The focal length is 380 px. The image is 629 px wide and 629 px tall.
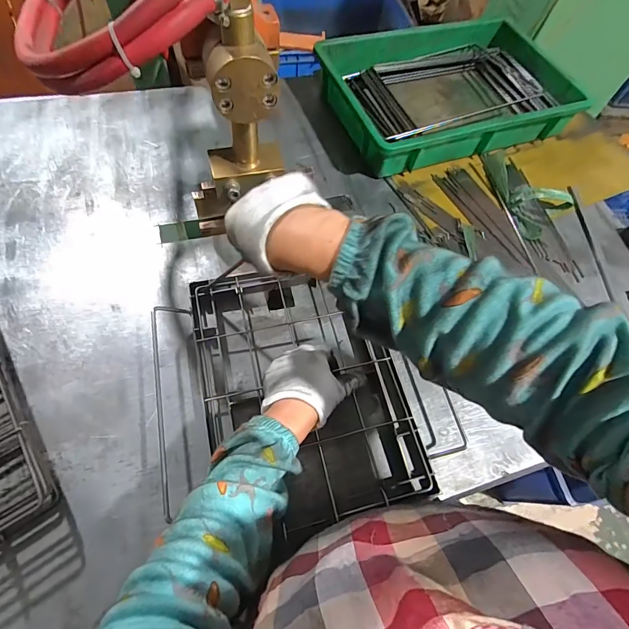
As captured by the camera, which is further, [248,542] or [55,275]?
[55,275]

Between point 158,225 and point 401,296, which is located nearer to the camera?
point 401,296

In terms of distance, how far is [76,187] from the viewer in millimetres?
584

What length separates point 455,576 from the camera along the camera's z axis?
22.3cm

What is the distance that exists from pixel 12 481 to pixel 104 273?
0.867ft

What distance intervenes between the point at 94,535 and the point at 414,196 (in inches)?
24.58

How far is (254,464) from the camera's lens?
330 millimetres

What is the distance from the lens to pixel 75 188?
583 millimetres

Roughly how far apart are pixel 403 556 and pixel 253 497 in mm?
129

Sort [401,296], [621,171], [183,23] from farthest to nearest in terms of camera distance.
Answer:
1. [621,171]
2. [183,23]
3. [401,296]

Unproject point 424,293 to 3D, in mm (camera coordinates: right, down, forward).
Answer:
(73, -14, 250)

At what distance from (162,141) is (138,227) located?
0.183 m

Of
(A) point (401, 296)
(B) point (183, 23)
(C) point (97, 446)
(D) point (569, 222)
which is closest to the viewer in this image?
(A) point (401, 296)

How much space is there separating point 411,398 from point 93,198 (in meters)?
0.549

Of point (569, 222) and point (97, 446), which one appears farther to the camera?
point (569, 222)

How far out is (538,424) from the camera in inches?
9.76

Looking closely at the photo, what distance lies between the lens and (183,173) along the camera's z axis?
618mm

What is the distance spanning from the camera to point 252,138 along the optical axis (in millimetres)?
448

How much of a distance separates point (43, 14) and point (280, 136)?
0.365 metres

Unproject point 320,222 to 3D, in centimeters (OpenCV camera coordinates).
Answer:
(0.4, -6.6, 27.3)

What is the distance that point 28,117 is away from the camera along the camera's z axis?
632 mm

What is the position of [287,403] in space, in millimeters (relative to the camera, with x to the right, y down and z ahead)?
(-27, 89, 381)

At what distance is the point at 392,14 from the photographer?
6.380 feet
